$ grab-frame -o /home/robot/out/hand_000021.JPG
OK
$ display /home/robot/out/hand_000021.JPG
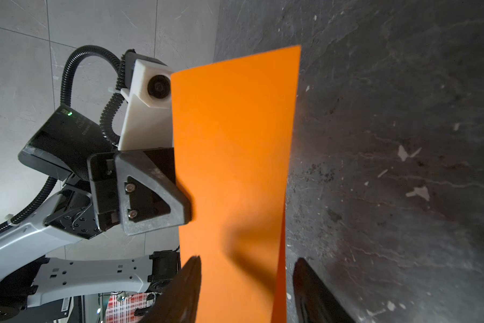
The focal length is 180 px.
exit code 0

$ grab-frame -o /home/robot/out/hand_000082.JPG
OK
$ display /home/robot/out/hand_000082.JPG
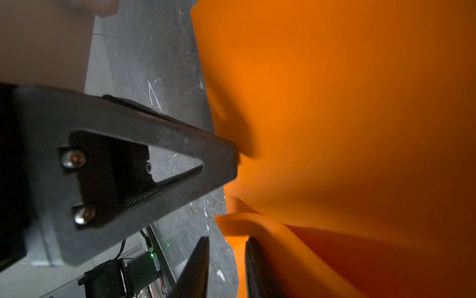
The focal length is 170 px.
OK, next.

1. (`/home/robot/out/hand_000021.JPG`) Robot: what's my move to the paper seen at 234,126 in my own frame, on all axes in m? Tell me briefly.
0.004 meters to the left, 0.066 meters up and 0.013 meters forward.
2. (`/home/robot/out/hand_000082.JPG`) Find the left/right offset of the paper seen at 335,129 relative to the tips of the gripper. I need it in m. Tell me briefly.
Probably 0.033 meters to the right.
